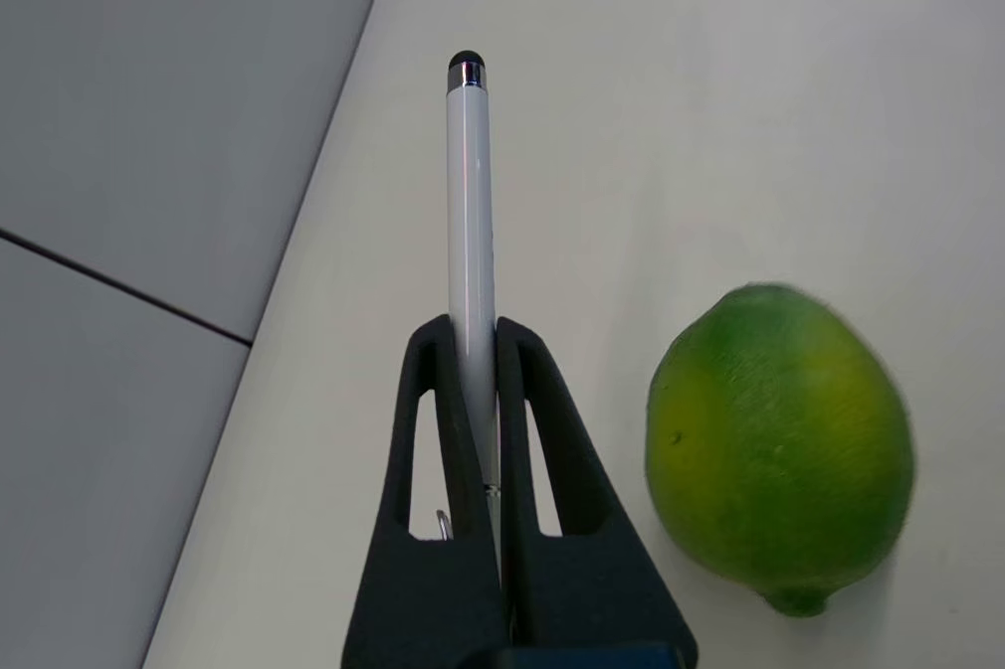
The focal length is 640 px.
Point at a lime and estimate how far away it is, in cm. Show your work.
Pixel: (778, 445)
Endpoints: (677, 543), (879, 359)
Size in pixels = √((879 − 677)² + (543 − 359)²) = 273 px
Actual size ≈ 6.9 cm
Distance = focal length × actual size / size in pixels = 640 × 6.9 / 273 = 16.2 cm
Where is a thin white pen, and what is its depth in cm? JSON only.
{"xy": [472, 229], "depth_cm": 12.1}
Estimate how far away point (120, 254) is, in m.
0.259
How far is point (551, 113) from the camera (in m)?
0.285
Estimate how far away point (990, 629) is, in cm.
17.4
